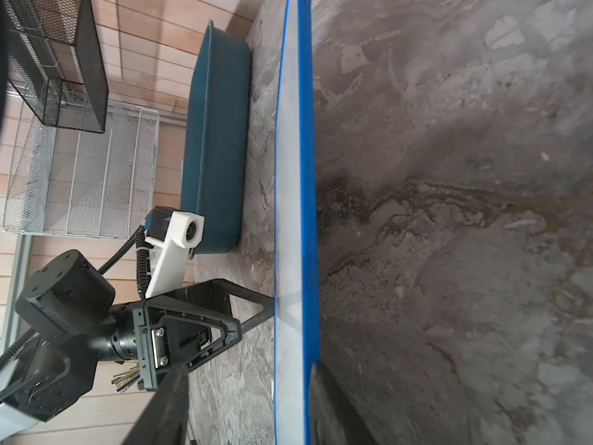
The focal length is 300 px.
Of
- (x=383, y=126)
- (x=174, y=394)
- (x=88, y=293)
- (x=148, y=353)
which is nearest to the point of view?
(x=174, y=394)

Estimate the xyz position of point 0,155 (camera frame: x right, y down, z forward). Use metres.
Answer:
(-0.763, -0.160, 0.647)

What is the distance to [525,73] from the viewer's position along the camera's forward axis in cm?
13.1

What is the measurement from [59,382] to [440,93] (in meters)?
0.382

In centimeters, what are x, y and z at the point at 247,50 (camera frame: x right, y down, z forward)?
(-8.1, -25.8, 45.9)

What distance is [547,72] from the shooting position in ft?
0.410

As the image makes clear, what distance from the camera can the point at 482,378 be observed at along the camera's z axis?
0.140 meters

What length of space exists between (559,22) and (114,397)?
976 millimetres

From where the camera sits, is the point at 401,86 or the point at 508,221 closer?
the point at 508,221

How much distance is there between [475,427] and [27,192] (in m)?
0.852

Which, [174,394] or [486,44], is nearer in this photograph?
[174,394]

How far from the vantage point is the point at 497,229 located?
0.451ft

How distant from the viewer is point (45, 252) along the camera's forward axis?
26.73 inches

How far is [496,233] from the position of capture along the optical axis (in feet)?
0.453

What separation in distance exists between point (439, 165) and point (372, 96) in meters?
0.073

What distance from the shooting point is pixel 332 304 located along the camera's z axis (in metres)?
0.235

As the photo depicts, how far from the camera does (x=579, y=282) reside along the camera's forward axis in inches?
4.54

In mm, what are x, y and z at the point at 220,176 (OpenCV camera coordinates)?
(-115, -64, 424)

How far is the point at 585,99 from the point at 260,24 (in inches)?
17.11

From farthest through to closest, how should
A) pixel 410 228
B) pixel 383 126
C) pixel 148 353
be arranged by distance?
pixel 148 353 > pixel 383 126 > pixel 410 228

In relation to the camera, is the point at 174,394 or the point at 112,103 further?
the point at 112,103

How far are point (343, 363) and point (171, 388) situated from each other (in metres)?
0.168

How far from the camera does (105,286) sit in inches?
11.23
